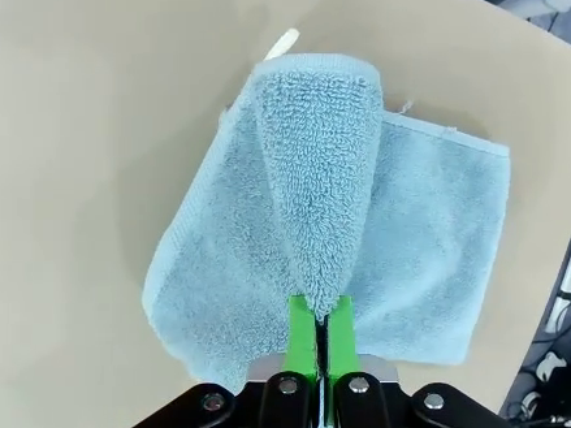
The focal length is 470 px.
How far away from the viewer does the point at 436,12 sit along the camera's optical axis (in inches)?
11.93

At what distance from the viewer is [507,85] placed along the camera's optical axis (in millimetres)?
320

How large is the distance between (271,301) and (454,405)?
0.500ft

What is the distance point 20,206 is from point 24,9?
5.41 inches

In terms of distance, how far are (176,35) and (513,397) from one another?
1.700m

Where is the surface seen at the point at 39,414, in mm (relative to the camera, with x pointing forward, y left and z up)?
(334, 208, -168)

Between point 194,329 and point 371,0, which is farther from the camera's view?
point 371,0

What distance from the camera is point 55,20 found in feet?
0.898

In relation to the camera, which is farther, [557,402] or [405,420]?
[557,402]

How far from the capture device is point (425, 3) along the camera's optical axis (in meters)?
0.301

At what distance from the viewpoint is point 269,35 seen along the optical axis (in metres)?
0.294

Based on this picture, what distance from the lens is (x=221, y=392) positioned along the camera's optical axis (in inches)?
4.29

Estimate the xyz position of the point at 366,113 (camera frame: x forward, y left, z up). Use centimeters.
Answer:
(14.2, -2.5, 3.1)

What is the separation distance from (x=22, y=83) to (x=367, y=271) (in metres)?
0.268

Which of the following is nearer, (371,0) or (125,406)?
(371,0)

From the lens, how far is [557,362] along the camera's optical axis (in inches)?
55.14

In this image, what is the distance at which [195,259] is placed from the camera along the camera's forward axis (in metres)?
0.261

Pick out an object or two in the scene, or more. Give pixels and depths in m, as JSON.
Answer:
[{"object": "tag", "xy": [280, 43], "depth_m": 0.296}, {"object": "towel", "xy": [329, 240], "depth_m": 0.142}]
